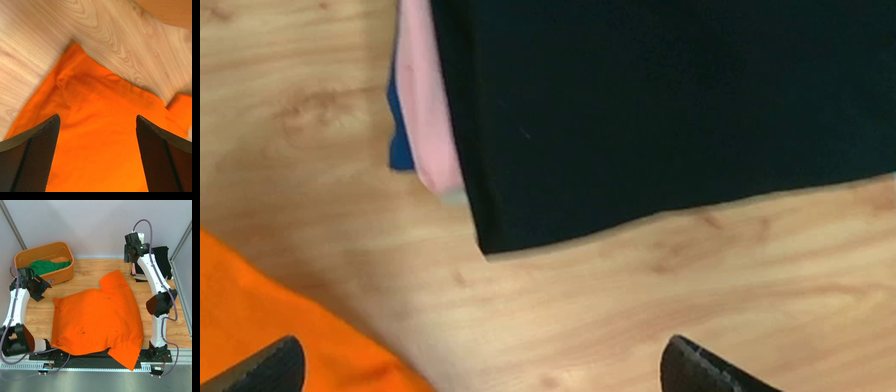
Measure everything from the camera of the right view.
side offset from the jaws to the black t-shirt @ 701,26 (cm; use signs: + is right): +9.0
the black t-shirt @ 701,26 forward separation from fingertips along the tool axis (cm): 17.1
